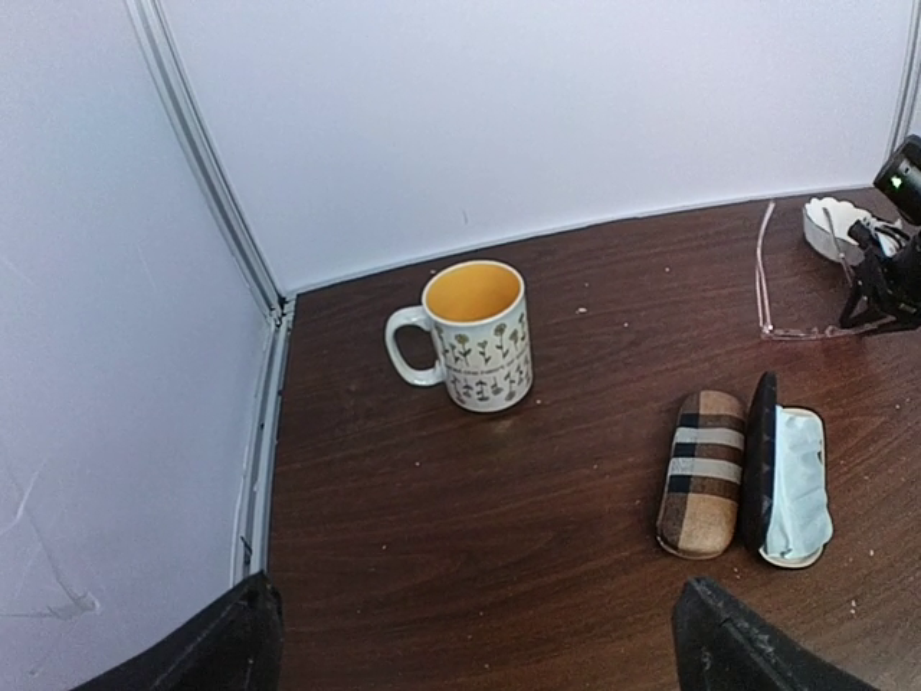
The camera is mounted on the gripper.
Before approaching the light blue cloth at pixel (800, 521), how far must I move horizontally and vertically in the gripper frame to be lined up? Right by 25.5 centimetres, down by 15.6 centimetres.
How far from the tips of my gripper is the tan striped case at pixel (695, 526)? 28.6 centimetres.
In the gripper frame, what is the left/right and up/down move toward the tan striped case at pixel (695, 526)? Right by 16.1 centimetres, down by 15.5 centimetres.
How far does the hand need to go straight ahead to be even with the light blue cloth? 16.8 centimetres.
